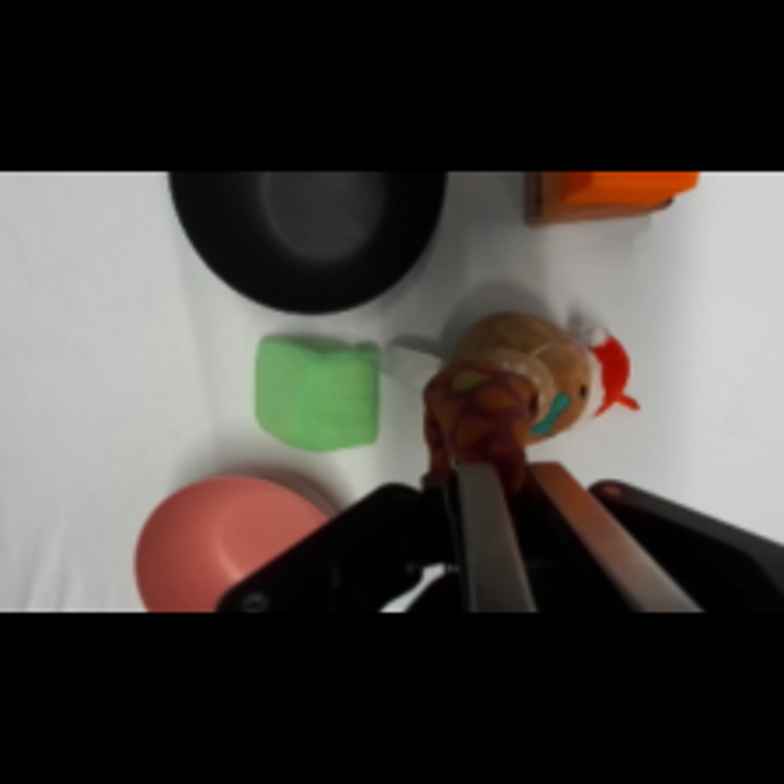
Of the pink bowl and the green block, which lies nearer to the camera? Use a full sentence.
Between the pink bowl and the green block, the lens is nearest to the green block.
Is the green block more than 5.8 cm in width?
yes
